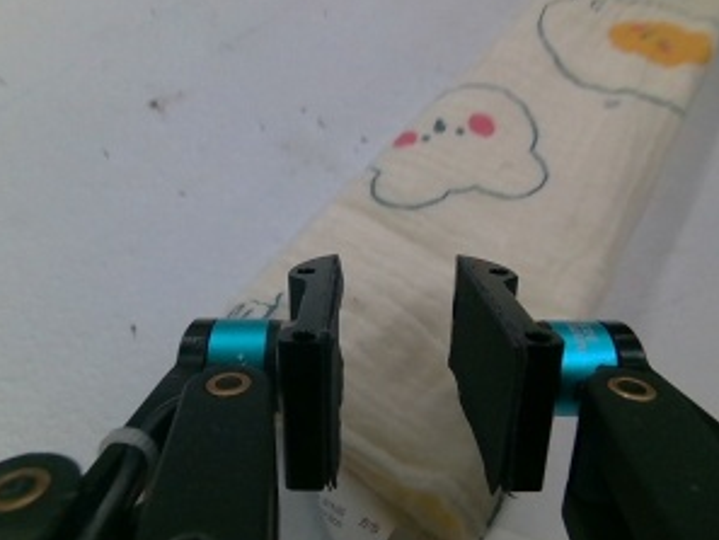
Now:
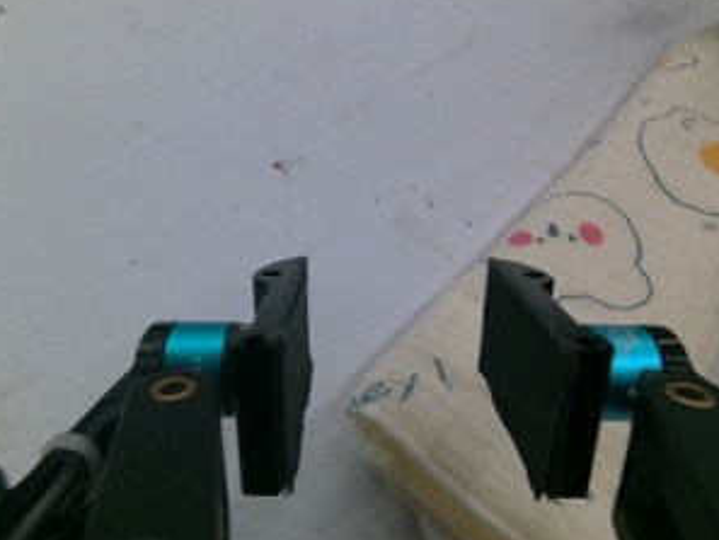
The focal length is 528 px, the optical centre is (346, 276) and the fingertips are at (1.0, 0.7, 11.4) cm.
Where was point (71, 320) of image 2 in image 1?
out of view
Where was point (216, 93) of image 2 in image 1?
[87, 38]
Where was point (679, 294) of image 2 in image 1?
[576, 175]
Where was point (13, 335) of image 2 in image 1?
out of view
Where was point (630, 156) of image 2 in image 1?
[528, 40]
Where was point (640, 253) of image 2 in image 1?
[535, 138]
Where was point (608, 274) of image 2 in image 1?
[500, 163]
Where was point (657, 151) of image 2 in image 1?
[559, 33]
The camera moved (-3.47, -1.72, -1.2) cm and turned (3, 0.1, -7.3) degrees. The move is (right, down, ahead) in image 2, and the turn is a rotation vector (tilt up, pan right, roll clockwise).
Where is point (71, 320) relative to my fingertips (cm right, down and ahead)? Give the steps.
Match in image 1: out of view, so can't triangulate
Estimated depth: about 15.2 cm
Right of the camera = (x - centre x) * depth / focal length = (71 - 346) * 15.2 / 528 = -7.9 cm
Down from the camera = (y - centre y) * depth / focal length = (320 - 276) * 15.2 / 528 = 1.3 cm
From the fingertips = (right, down, depth) - fingertips = (-7.9, 1.3, 15.2) - (1.0, 0.7, 11.4) = (-8.9, 0.6, 3.8) cm
Between the fingers? no
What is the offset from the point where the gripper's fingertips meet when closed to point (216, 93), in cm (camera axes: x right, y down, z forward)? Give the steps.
Match in image 1: (87, 38)
Lens distortion: small
Without the rotation = (87, 38) rotated by (-3, -0.1, 7.3) degrees = (122, 40)
Shift in x = 122 - 216 = -94 px
Pixels from centre = 122 - 346 = -224 px
Depth = (focal length * move right - pixels from centre * move ahead) / shift = (528 * (-3.47) - (-224) * (-1.2)) / (-94) = (-1832.16 - 268.8) / (-94) = -2100.96 / (-94) = 22.4 cm
Right of the camera = (x - centre x) * depth / focal length = (216 - 346) * 22.4 / 528 = -5.5 cm
Down from the camera = (y - centre y) * depth / focal length = (93 - 276) * 22.4 / 528 = -7.8 cm
From the fingertips = (right, down, depth) - fingertips = (-5.5, -7.8, 22.4) - (1.0, 0.7, 11.4) = (-6.5, -8.5, 11.0) cm
Between the fingers? no
